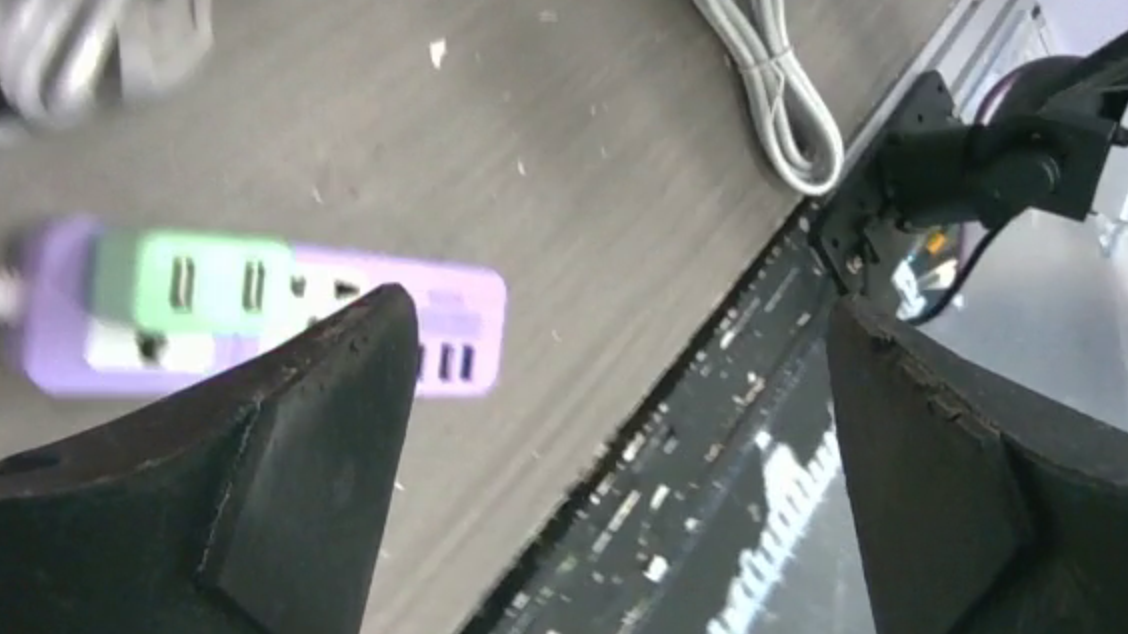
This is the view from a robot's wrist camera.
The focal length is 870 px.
1. The green plug, length end to end? In m, please.
0.050 m
2. In this picture, how far from the camera is the purple power strip? In m, please.
0.238 m
3. What's the depth to the green plug? In m, please.
0.213 m
